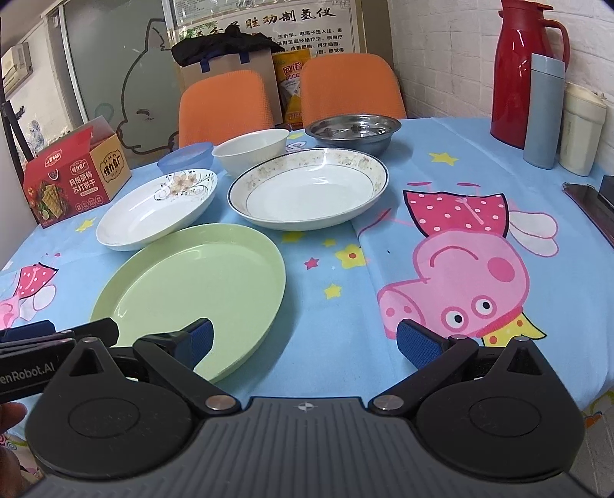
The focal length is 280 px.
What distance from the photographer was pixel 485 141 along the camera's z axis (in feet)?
1.390

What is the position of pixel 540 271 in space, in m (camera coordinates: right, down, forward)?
(0.205, 0.019, 0.189)

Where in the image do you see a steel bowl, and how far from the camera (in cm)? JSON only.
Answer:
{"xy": [353, 128], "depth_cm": 43.3}

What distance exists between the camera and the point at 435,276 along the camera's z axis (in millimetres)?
210

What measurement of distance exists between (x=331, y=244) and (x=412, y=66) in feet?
3.807

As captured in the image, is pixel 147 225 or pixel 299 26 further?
pixel 299 26

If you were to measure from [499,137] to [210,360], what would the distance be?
1.900 feet

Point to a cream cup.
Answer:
[581,130]

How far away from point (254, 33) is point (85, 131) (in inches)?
43.31

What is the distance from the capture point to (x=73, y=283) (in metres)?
0.268

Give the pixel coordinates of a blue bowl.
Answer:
[185,157]

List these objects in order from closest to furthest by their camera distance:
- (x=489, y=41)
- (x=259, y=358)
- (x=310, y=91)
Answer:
(x=259, y=358) < (x=489, y=41) < (x=310, y=91)

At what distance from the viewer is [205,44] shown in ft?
3.181

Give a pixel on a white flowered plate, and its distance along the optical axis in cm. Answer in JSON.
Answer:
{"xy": [153, 209], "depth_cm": 37.4}

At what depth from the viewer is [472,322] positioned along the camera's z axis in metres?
0.171

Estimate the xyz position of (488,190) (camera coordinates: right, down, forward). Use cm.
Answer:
(22.2, -7.2, 29.5)

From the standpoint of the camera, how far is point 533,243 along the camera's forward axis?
21.6cm

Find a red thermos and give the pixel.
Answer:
(525, 72)

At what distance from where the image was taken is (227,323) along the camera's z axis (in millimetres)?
203

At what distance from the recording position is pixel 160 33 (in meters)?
1.035

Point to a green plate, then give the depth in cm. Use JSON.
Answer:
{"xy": [192, 291], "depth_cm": 23.4}

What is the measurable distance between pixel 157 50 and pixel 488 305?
1.708 metres

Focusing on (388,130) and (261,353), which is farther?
(388,130)
